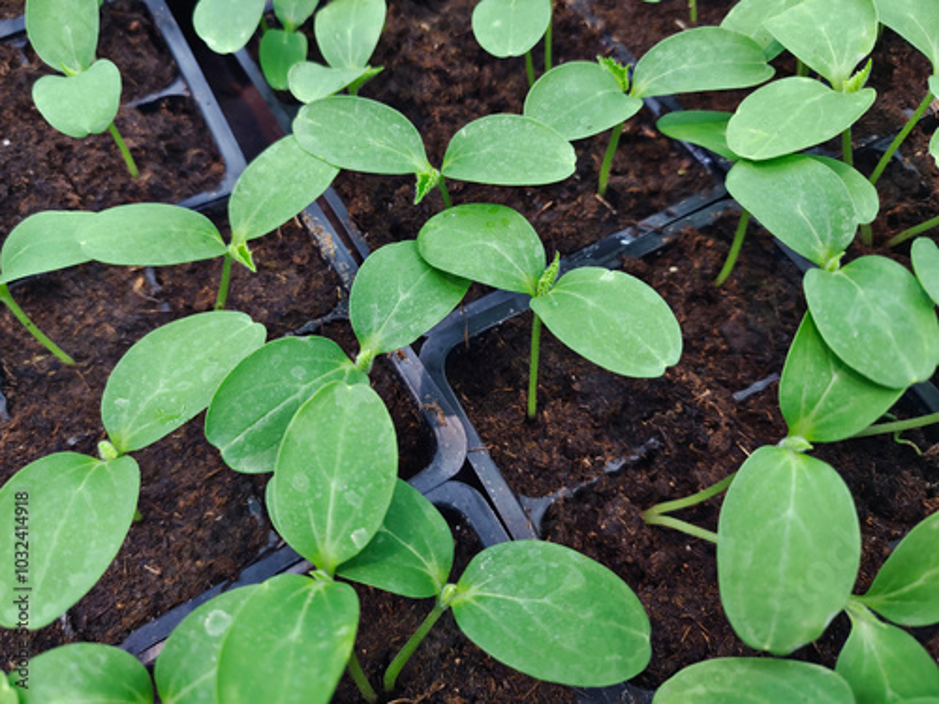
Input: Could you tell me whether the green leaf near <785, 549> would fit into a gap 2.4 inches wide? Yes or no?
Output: Yes.
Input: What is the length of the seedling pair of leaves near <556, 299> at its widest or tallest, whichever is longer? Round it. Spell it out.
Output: Three inches.
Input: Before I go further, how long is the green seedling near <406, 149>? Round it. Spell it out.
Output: Three inches.
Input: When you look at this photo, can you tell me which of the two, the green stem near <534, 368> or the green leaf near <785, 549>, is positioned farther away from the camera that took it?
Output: The green stem.
